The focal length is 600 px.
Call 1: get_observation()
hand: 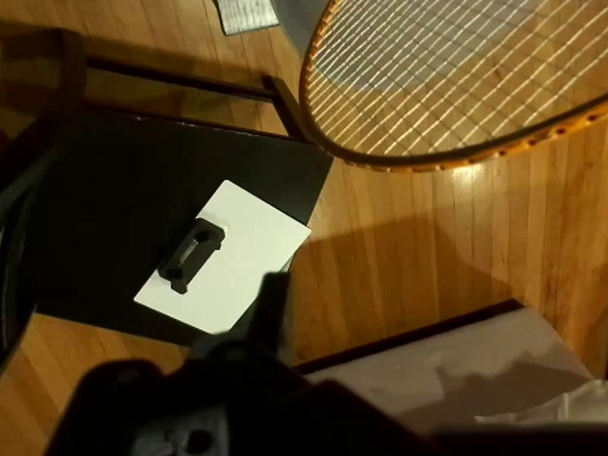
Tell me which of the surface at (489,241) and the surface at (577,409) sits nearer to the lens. the surface at (577,409)
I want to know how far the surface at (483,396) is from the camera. 5.3 ft
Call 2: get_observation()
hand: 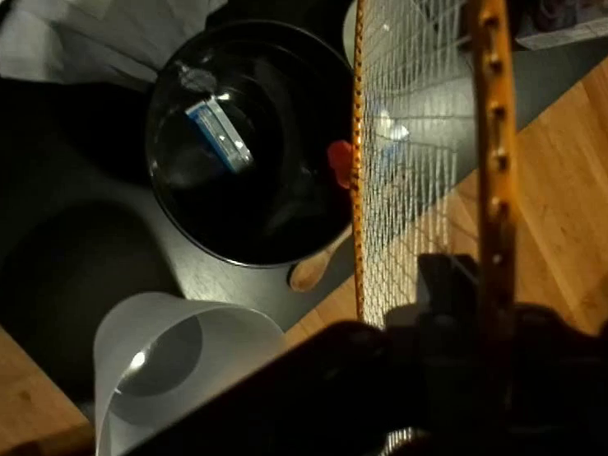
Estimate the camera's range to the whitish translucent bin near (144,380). 3.0 ft
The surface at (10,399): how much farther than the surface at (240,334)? 2.3 ft
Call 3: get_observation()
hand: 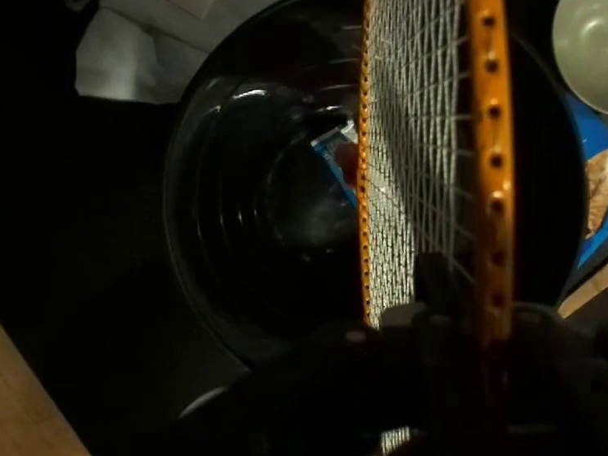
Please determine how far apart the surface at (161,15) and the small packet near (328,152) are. 0.7 ft
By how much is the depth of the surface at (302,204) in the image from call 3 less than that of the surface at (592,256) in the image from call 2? 5.4 ft
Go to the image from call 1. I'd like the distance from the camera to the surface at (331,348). 6.3 ft
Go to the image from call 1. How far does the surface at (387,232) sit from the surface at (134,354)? 2.6 ft
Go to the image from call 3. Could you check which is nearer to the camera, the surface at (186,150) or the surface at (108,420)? the surface at (186,150)
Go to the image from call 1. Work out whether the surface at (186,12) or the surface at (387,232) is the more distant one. the surface at (387,232)
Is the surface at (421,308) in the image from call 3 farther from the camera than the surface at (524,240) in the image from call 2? no
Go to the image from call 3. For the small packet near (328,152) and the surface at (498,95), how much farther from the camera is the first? 1.7 ft
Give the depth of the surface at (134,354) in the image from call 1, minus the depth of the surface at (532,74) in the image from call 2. 1.9 ft
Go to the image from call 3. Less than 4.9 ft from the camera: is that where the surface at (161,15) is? yes
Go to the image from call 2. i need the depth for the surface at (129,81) 2.8 ft
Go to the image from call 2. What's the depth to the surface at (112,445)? 2.4 ft
